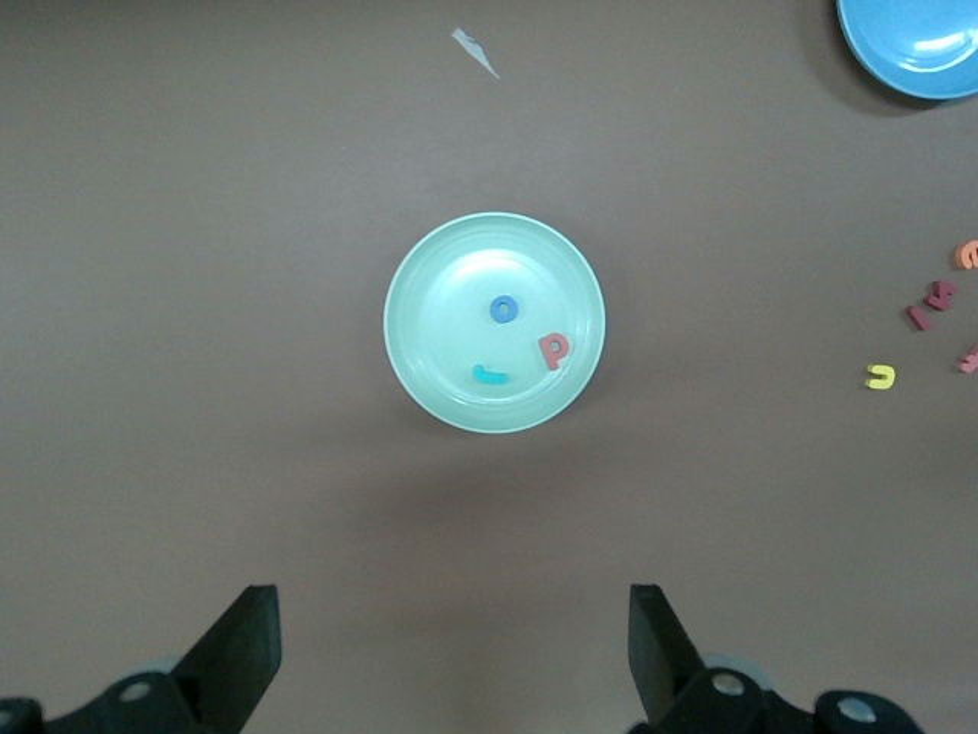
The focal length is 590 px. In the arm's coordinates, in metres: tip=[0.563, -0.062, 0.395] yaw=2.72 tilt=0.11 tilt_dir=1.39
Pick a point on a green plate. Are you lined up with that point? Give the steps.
Green plate: at (420, 268)
Going straight down, the gripper lands at: (471, 359)
Error right in the picture ≈ -0.043 m
Error up in the picture ≈ 0.085 m
Picture right, in the arm's axes = (cos(yaw), sin(yaw)) = (cos(2.72), sin(2.72)) = (-0.912, 0.409)
Picture up, in the arm's axes = (-sin(yaw), cos(yaw)) = (-0.409, -0.912)
Move = error right × picture right + error up × picture up = -0.043 × (-0.912, 0.409) + 0.085 × (-0.409, -0.912) = (0.004, -0.095) m
New position = tip + move = (0.563, -0.062) + (0.004, -0.095) = (0.567, -0.157) m
Length of the move = √(0.004² + (-0.095)²) = 0.095 m
Lined up (within 0.02 m)? 0.095 ≥ 0.02, so no
